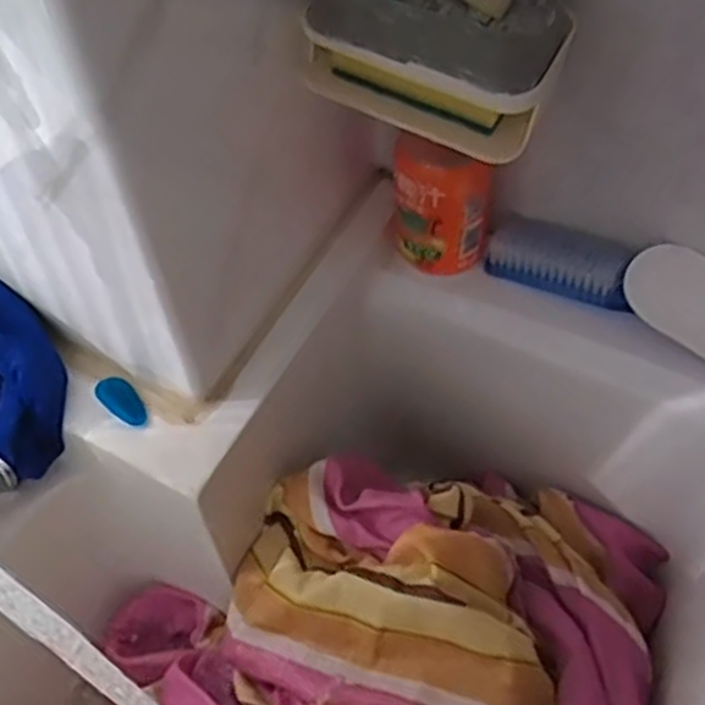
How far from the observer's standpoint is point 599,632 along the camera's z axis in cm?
50.0

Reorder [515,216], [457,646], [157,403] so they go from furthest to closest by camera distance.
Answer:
[515,216]
[157,403]
[457,646]

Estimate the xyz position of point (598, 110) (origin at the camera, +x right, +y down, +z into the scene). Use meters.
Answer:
(0.144, -0.142, 0.478)

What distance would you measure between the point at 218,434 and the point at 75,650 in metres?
0.18

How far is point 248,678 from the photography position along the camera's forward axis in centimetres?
50.0

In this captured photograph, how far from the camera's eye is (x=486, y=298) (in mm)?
561

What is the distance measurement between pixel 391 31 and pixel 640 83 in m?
0.15

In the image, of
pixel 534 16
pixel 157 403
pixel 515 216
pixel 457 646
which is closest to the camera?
pixel 534 16

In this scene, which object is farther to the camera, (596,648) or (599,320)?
(599,320)

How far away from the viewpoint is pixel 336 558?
512 mm

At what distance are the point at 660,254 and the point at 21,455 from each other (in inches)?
16.17

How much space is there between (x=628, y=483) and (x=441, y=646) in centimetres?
20.4

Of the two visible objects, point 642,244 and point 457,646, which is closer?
point 457,646

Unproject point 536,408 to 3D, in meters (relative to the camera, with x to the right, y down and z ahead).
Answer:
(0.127, 0.037, 0.588)

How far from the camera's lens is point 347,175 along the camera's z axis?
0.58 metres

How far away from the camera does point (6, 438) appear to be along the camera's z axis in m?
0.49

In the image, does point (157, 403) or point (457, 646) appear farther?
point (157, 403)

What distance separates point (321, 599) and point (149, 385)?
0.16m

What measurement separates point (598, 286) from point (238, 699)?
0.33 meters

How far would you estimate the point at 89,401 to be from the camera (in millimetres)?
504

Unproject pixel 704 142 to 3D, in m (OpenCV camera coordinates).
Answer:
(0.198, -0.119, 0.463)

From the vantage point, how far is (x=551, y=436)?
0.60 metres

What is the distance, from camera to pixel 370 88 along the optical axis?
44.7 cm
